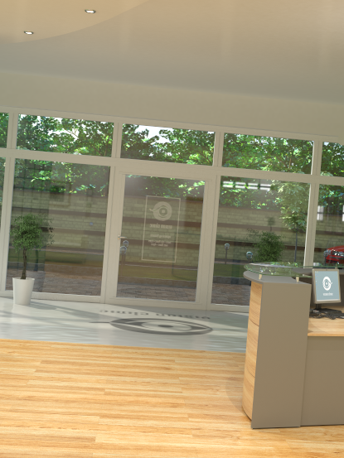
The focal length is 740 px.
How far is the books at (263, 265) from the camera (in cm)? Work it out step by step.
Edge pixels: (248, 265), (276, 265)
Physical size ~ 24.8 cm
Size in the image = 276 - 248 = 28 px
Depth = focal length * physical size / size in the image = 740 * 24.8 / 28 = 655.4 cm
